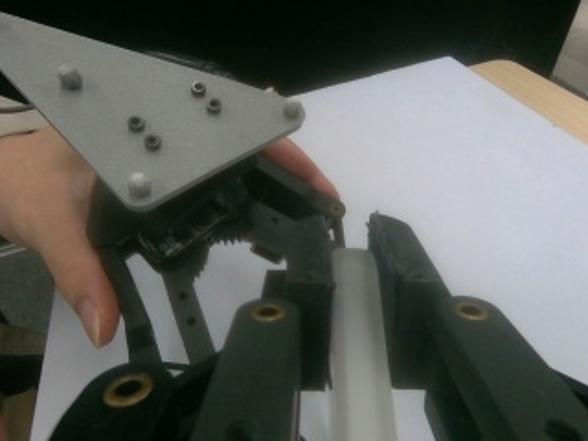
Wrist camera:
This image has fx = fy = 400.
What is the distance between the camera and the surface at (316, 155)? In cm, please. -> About 41.2cm.
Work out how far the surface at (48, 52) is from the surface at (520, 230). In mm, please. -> About 325mm.
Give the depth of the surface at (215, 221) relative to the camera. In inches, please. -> About 6.6in.
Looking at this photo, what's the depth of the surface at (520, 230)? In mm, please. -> About 313mm.
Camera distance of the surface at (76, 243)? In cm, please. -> About 15.5cm.
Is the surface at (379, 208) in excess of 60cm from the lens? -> No.
